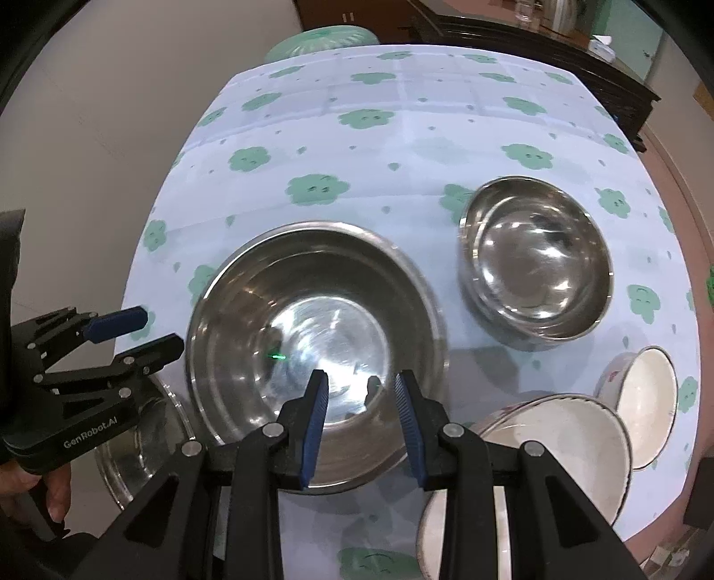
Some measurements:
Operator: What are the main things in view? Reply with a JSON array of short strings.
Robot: ["metal bowls", "white bowls with dark rims", "patterned tablecloth", "black gripper", "hand", "dark wooden furniture"]
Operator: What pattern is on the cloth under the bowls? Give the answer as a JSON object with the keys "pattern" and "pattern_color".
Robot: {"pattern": "cloud-like shapes with small drops", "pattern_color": "green"}
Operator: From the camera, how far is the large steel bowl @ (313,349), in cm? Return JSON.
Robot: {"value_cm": 21.9}
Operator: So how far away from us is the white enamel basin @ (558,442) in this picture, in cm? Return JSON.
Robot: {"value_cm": 16.3}
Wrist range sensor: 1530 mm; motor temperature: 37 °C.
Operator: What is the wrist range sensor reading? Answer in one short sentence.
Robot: The wrist range sensor reads 1530 mm.
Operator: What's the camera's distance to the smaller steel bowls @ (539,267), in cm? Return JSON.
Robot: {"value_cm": 17.7}
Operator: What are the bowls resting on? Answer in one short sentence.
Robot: They are on a table covered with a patterned cloth.
